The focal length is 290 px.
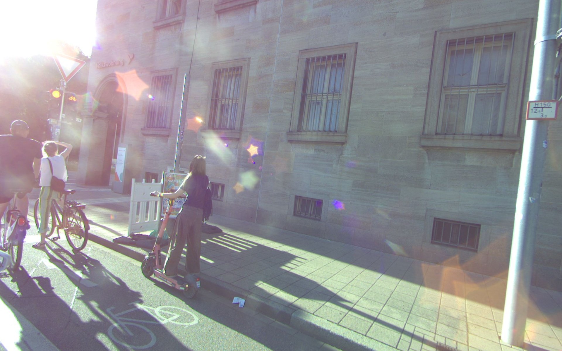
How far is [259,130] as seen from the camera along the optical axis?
27.8 ft

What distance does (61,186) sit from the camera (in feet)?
15.4

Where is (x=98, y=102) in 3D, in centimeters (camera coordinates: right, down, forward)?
(-867, -368, 1366)

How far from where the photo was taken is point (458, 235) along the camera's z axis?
19.7ft

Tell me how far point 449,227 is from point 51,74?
148 ft

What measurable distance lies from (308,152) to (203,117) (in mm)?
4234

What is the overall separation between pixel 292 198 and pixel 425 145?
3443 mm

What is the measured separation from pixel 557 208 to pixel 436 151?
2.14 metres

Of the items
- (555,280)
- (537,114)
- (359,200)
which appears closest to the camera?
(537,114)

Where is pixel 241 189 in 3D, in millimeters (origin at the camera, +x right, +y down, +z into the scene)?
(-1229, 173, 8735)

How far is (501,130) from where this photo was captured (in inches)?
227

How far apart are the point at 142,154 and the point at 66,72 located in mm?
3740

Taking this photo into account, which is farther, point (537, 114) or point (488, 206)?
point (488, 206)

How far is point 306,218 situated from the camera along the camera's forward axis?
7617mm

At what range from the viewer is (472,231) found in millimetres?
5821

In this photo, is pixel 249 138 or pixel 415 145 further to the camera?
pixel 249 138

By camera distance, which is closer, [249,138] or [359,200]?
[359,200]

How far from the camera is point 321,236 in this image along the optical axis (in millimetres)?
7300

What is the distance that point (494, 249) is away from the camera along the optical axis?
5.49m

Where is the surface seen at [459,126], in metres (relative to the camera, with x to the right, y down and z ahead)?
(3.79, -1.17, 6.17)

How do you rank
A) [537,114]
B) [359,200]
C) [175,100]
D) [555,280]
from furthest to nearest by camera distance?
[175,100] → [359,200] → [555,280] → [537,114]

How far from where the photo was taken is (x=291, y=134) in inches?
307

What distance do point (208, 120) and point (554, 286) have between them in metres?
9.26
